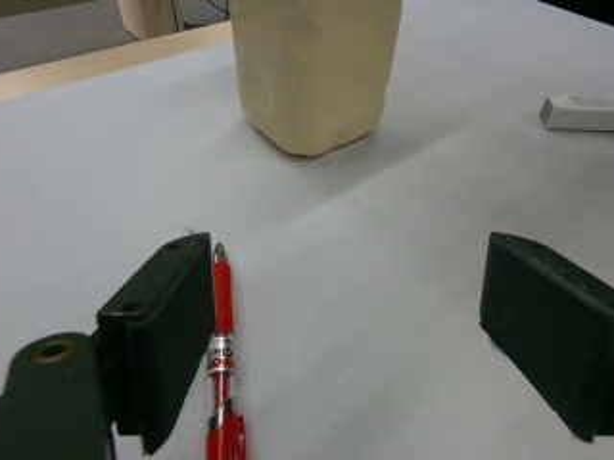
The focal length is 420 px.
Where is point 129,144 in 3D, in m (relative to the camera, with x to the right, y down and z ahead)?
(-0.123, -0.059, 0.291)

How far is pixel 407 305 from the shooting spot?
0.677ft

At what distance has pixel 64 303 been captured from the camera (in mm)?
201

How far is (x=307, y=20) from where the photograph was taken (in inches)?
8.22

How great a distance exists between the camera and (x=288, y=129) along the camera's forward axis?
0.262 metres

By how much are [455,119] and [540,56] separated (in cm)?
16.8

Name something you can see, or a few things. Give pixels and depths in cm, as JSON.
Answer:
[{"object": "red pen", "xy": [221, 355], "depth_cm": 17.6}]

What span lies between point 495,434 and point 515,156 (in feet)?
0.662

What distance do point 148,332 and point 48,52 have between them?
2.242m

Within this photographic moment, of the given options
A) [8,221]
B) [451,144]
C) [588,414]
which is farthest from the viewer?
[451,144]

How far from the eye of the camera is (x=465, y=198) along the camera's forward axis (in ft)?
0.863

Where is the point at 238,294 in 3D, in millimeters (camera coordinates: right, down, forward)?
(-34, 32, 208)

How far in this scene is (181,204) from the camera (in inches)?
9.89

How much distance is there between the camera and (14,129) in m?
0.299

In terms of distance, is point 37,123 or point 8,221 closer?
point 8,221

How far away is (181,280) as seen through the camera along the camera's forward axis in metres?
0.077

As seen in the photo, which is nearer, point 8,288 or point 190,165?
point 8,288

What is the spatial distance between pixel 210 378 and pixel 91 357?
11.9 cm
